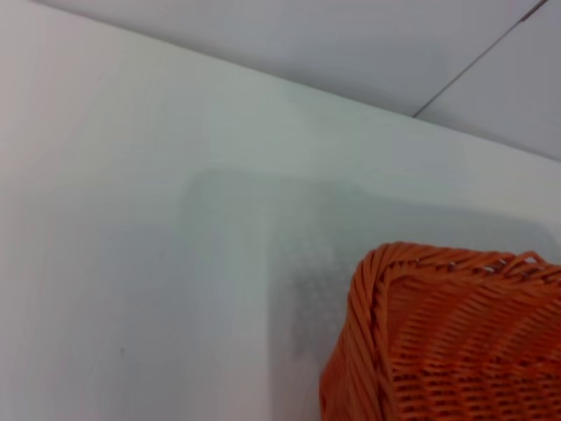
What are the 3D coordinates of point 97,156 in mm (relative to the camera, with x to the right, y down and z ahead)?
(-92, -29, 278)

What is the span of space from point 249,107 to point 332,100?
0.070 metres

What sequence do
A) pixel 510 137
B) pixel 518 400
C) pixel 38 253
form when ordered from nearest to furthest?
pixel 38 253
pixel 518 400
pixel 510 137

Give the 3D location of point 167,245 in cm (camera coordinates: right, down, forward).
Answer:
(-5.5, 1.7, 27.5)

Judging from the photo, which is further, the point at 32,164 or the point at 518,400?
the point at 518,400

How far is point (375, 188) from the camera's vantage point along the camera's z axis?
0.362 meters

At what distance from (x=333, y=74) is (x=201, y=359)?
0.730 feet

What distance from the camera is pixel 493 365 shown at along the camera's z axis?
331 millimetres

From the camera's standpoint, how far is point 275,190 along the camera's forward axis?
1.058 feet

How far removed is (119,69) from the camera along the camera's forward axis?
30.8 cm

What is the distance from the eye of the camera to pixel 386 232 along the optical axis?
0.350 m

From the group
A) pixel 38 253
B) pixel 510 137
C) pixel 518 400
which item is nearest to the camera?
pixel 38 253

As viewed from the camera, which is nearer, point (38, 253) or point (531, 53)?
point (38, 253)

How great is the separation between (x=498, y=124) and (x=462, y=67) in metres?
0.088

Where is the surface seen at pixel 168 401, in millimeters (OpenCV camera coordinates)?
(-48, 85, 243)

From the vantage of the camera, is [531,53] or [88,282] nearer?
[88,282]

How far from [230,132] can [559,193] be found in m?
0.307

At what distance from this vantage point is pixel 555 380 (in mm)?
347

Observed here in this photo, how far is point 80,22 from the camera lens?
313 mm

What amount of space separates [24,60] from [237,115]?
0.121 metres

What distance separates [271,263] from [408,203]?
12.5cm

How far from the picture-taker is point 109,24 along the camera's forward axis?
0.329 metres

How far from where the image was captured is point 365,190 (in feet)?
1.171
